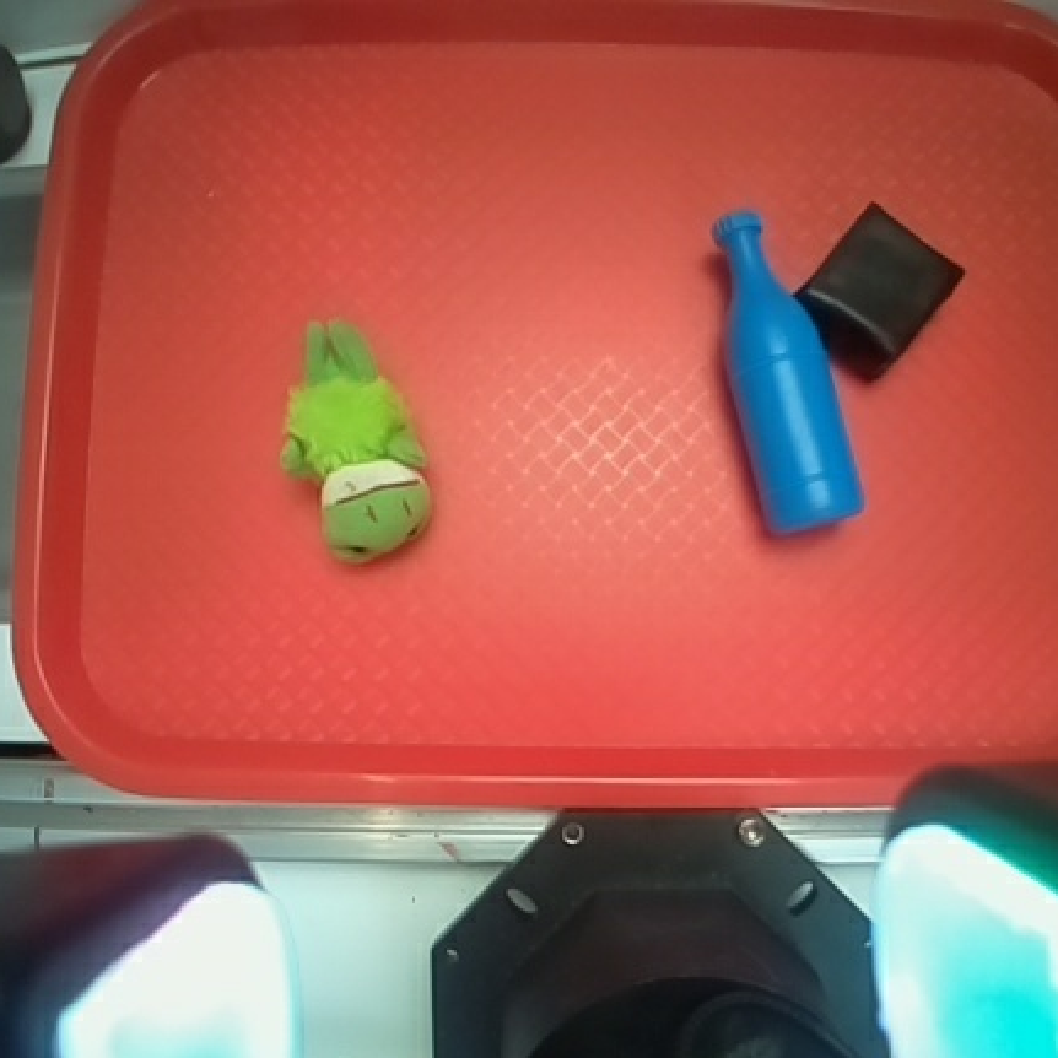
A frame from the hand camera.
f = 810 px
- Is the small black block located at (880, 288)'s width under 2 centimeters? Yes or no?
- No
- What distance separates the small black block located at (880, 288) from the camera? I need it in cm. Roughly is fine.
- ~26 centimeters
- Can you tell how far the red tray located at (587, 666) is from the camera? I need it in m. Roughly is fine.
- ~0.28 meters
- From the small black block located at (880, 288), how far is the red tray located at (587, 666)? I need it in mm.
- ~159 millimeters
